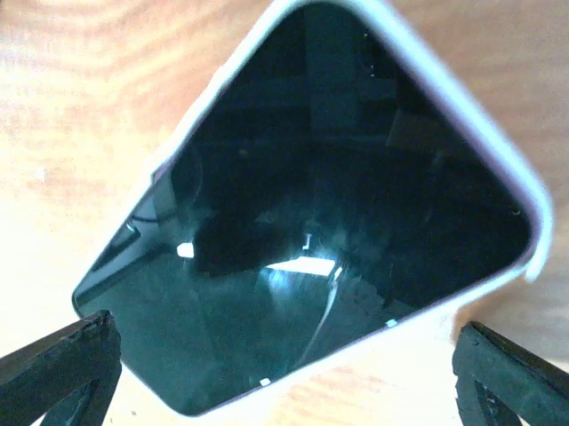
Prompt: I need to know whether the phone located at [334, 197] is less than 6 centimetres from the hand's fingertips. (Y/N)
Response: Y

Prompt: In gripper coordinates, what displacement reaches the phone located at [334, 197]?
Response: 1.1 centimetres right, 3.5 centimetres up, 1.0 centimetres forward

